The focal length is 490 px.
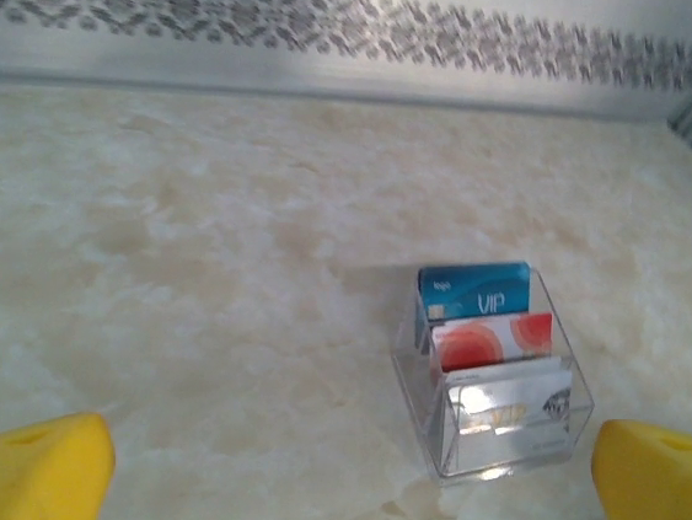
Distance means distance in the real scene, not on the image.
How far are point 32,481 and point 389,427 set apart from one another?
0.862ft

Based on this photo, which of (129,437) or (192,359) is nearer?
(129,437)

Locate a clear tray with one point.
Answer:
(504, 453)

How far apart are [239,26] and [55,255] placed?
1.006 ft

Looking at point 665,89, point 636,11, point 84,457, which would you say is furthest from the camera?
point 665,89

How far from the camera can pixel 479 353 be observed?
305 mm

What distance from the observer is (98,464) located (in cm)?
9.1

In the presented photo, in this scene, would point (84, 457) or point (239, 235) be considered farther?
point (239, 235)

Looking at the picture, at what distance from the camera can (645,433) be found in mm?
82

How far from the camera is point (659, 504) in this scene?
0.075 metres

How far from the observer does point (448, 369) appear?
0.296m

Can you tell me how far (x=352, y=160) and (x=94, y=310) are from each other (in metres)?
0.278

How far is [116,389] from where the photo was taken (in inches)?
11.38

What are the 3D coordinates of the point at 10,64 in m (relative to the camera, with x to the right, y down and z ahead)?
(-0.325, -0.189, 0.467)

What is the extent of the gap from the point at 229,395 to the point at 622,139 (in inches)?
25.10

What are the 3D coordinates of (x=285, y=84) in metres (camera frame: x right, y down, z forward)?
(-0.069, -0.203, 0.559)

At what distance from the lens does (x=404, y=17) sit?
544 millimetres

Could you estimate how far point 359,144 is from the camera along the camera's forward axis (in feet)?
1.676
